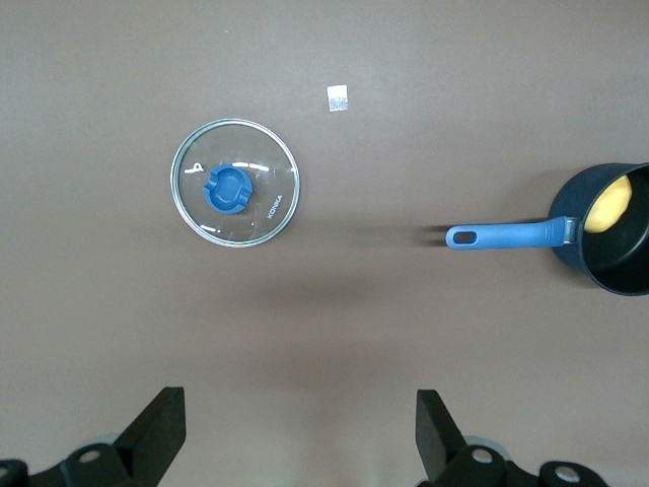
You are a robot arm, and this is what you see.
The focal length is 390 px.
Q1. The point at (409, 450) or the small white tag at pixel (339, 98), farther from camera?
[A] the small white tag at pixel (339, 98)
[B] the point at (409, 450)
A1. B

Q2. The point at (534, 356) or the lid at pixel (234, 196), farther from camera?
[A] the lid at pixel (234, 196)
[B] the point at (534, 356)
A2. B

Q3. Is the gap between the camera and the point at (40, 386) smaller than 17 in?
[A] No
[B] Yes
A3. A

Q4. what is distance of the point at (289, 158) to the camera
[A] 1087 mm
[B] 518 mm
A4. B

